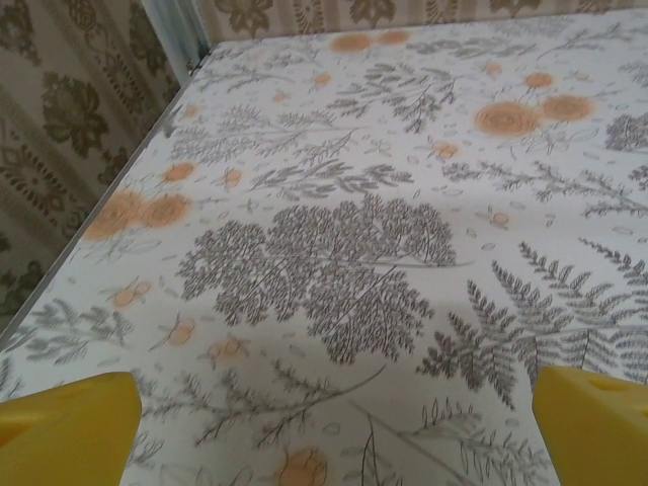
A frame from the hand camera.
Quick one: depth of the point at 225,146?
304 millimetres
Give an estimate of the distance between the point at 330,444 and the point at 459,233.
127 millimetres
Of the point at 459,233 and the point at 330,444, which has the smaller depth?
the point at 330,444
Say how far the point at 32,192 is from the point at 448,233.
312 millimetres
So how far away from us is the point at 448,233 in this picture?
218 millimetres
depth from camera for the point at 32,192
306 millimetres
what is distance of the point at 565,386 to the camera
83 millimetres
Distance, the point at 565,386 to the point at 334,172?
203 millimetres
